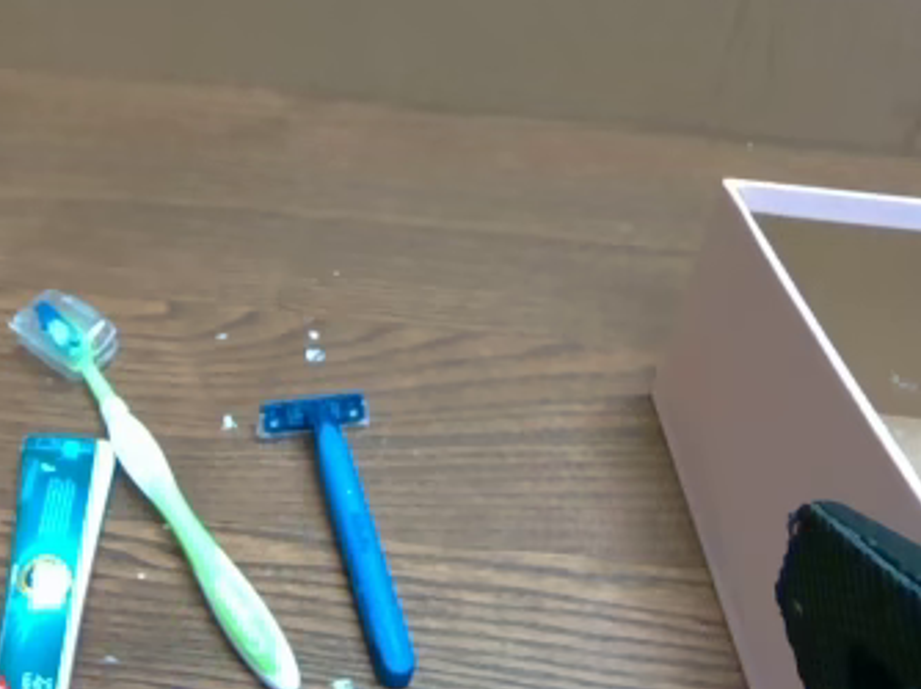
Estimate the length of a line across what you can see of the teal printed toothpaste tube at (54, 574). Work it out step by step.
True span ≈ 2.2 cm
Edges: (11, 568), (88, 579)
Span in pixels = √((88 − 11)² + (579 − 568)²) = 78 px
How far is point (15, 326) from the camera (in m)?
0.356
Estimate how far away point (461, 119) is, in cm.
60.3
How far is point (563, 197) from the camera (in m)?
0.520
